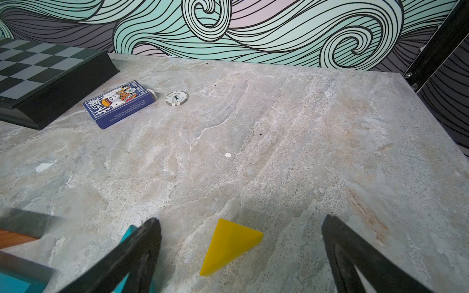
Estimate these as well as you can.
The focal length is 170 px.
Could you tell me how far to the left or right the yellow wedge is from the fingers?
left by 0.9 cm

How far vertically does the yellow wedge sit from the gripper's forward line, in the gripper's own frame?
Options: down by 5.0 cm | up by 5.0 cm
down by 5.0 cm

Still short of the yellow wedge after the jaws advance 7 cm straight ahead?
Options: No | Yes
No

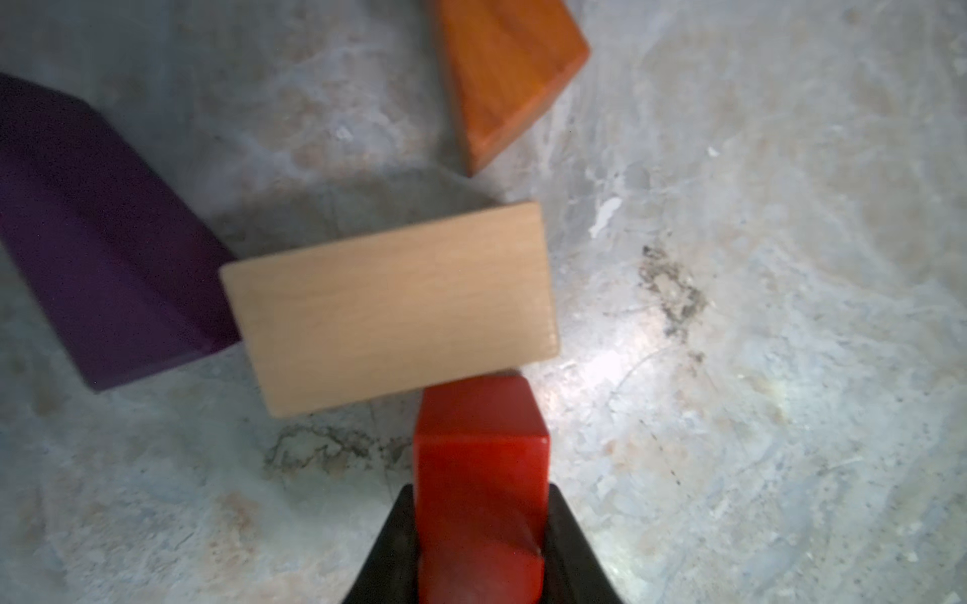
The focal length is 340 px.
Could you tell me how far to the left or right the dark purple block at pixel (105,236) is from the fingers?
Options: left by 6.8 cm | right by 6.8 cm
left by 6.8 cm

How far vertically does the dark purple block at pixel (105,236) sit from the gripper's forward line, in the gripper's own frame?
Options: up by 7.1 cm | down by 7.1 cm
up by 7.1 cm

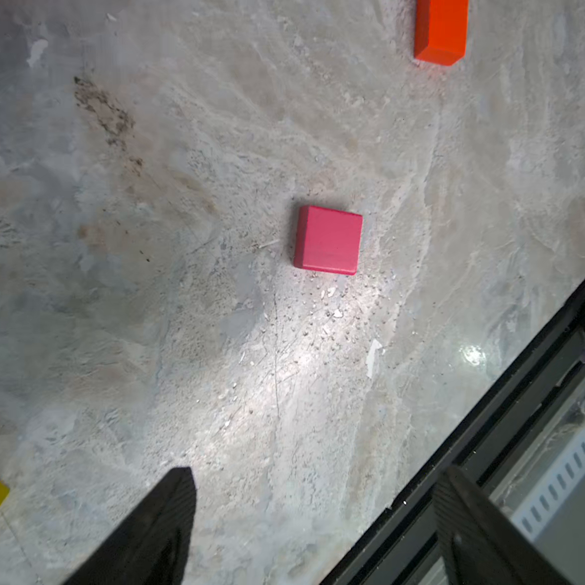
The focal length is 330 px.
Could you tell me how far to the left or right the pink cube at pixel (327,239) is from the fingers?
right by 0.8 cm

How far vertically does the pink cube at pixel (327,239) sit from the gripper's forward line, in the gripper's own frame?
Options: up by 3.5 cm | down by 3.5 cm
up by 3.5 cm

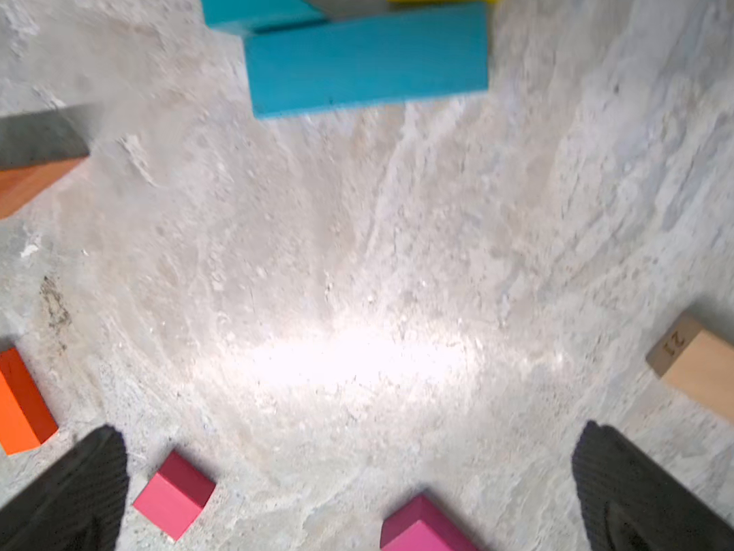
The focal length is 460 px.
Could you tell me how far to the left or right the teal cuboid at pixel (368,65) is from the fingers?
right by 0.7 cm

How far vertically does the teal cuboid at pixel (368,65) sit from the gripper's forward line, in the gripper's own frame?
Options: down by 6.0 cm | up by 6.0 cm
up by 6.0 cm

